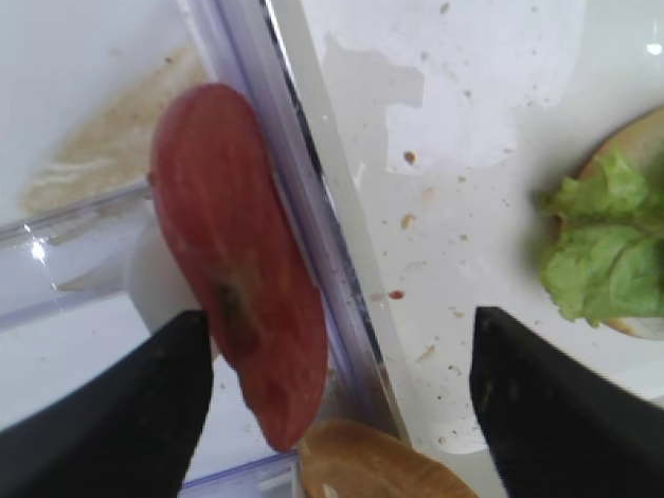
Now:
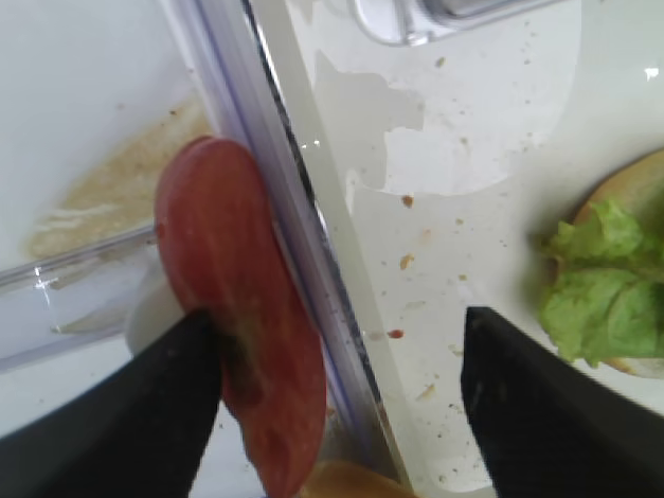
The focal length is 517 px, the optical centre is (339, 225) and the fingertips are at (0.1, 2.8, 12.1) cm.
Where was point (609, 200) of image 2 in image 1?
[615, 153]
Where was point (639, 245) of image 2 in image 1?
[644, 199]
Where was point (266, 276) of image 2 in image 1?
[266, 223]
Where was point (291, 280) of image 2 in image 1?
[291, 233]
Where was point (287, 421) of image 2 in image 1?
[287, 370]
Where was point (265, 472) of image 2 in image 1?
[264, 419]
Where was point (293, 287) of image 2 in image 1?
[294, 240]
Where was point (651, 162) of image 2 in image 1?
[659, 117]
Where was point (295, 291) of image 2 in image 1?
[296, 245]
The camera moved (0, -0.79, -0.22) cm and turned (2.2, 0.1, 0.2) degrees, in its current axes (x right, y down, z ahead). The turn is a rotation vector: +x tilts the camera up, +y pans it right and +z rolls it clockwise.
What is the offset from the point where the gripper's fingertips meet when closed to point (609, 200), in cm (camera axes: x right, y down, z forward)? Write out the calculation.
In image 1: (615, 153)
Lens distortion: small
Without the rotation = (615, 153) rotated by (-2.2, -0.1, -0.2) degrees = (612, 172)
Shift in y = 172 − 200 = -28 px
Pixels from centre = 172 − 225 = -53 px
Depth = (focal length × move down − pixels from centre × move ahead) / shift = (517 × (-0.79) − (-53) × (-0.22)) / (-28) = (-408.43 − 11.66) / (-28) = -420.09 / (-28) = 15.0 cm
Right of the camera = (x − centre x) × depth / focal length = (609 − 339) × 15.0 / 517 = 7.8 cm
Down from the camera = (y − centre y) × depth / focal length = (200 − 225) × 15.0 / 517 = -0.7 cm
From the fingertips = (right, down, depth) − fingertips = (7.8, -0.7, 15.0) − (0.1, 2.8, 12.1) = (7.7, -3.5, 2.9) cm
Between the fingers? no
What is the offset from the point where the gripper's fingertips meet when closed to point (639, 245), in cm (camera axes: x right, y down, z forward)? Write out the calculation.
In image 1: (644, 199)
Lens distortion: small
Without the rotation = (644, 199) rotated by (-2.2, -0.1, -0.2) degrees = (642, 218)
Shift in y = 218 − 245 = -27 px
Pixels from centre = 218 − 225 = -7 px
Depth = (focal length × move down − pixels from centre × move ahead) / shift = (517 × (-0.79) − (-7) × (-0.22)) / (-27) = (-408.43 − 1.54) / (-27) = -409.97 / (-27) = 15.2 cm
Right of the camera = (x − centre x) × depth / focal length = (639 − 339) × 15.2 / 517 = 8.8 cm
Down from the camera = (y − centre y) × depth / focal length = (245 − 225) × 15.2 / 517 = 0.6 cm
From the fingertips = (right, down, depth) − fingertips = (8.8, 0.6, 15.2) − (0.1, 2.8, 12.1) = (8.7, -2.2, 3.1) cm
Between the fingers? no
